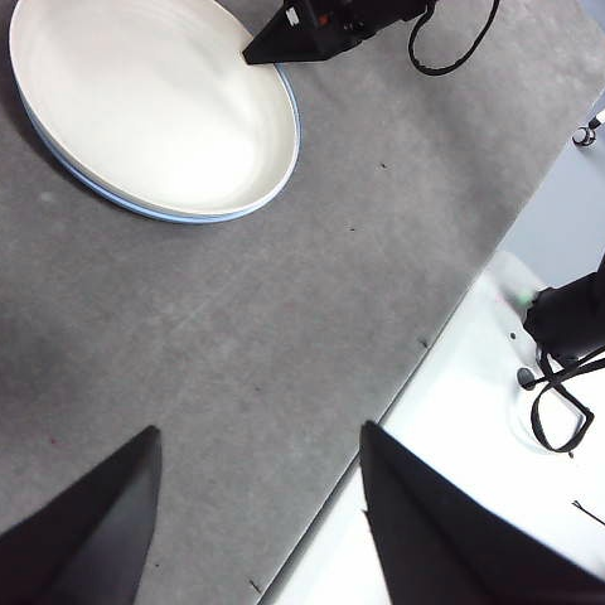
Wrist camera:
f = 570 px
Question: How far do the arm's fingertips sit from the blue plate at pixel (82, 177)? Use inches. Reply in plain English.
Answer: The gap from the gripper tips to the blue plate at pixel (82, 177) is around 11.0 in.

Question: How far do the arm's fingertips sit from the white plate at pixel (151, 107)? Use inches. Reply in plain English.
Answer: The gap from the gripper tips to the white plate at pixel (151, 107) is around 13.5 in.

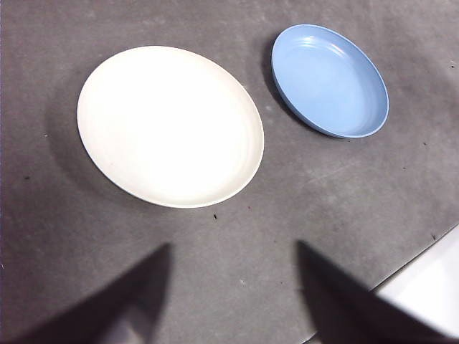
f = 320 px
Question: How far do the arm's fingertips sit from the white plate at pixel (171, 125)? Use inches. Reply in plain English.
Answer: The gap from the gripper tips to the white plate at pixel (171, 125) is around 10.8 in.

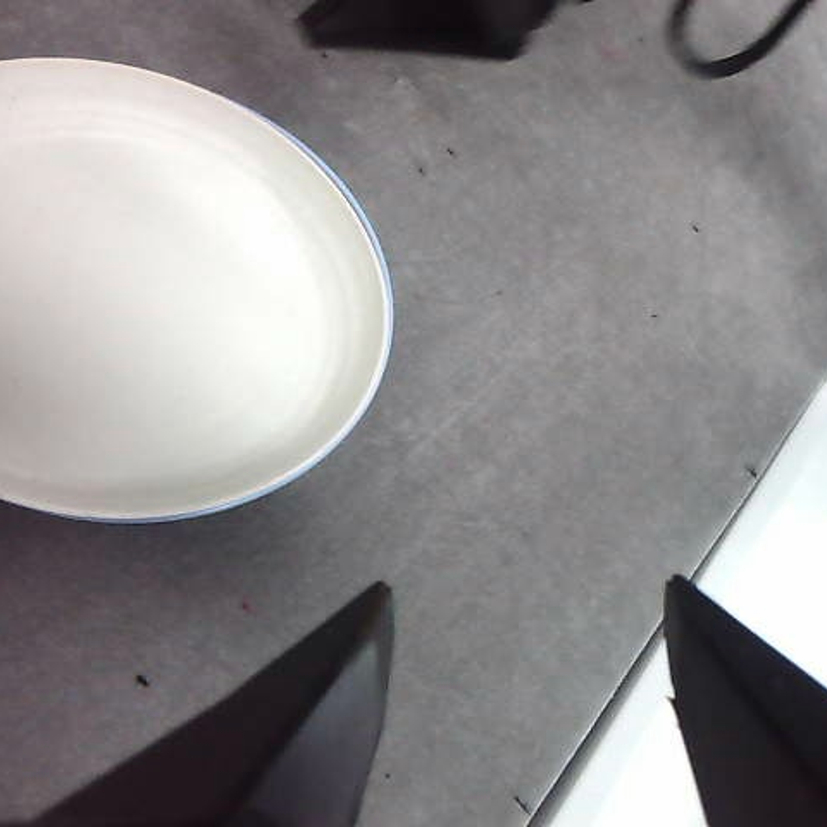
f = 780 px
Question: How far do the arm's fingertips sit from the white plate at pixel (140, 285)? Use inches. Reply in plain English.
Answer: The gap from the gripper tips to the white plate at pixel (140, 285) is around 10.4 in.

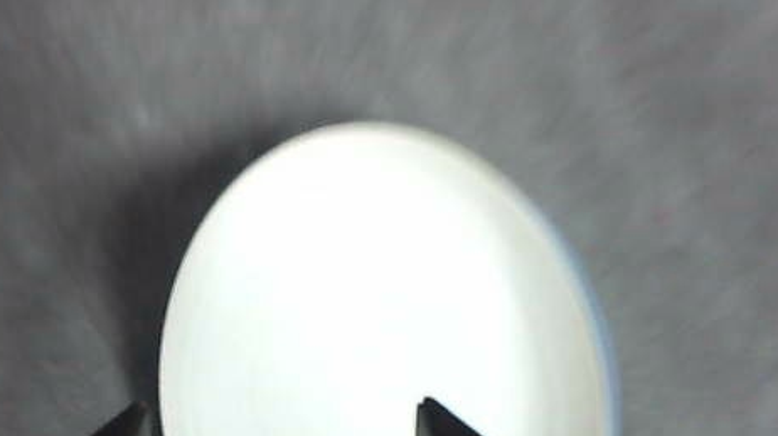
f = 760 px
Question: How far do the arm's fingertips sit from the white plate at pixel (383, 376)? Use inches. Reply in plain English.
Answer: The gap from the gripper tips to the white plate at pixel (383, 376) is around 7.8 in.

